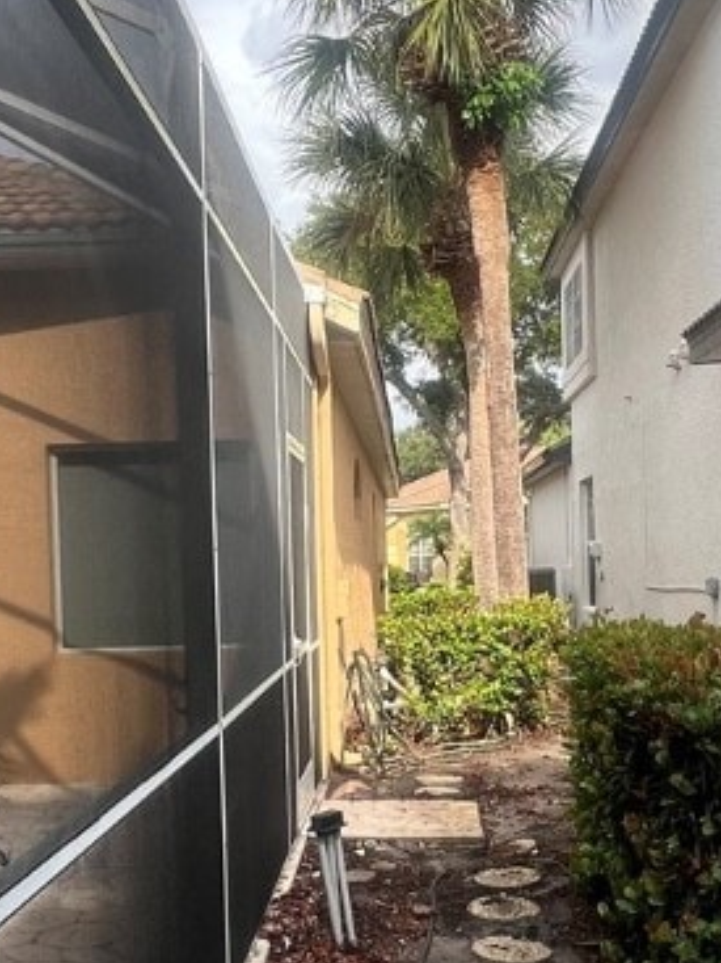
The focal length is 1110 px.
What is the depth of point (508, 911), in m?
5.535
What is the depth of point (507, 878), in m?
6.070
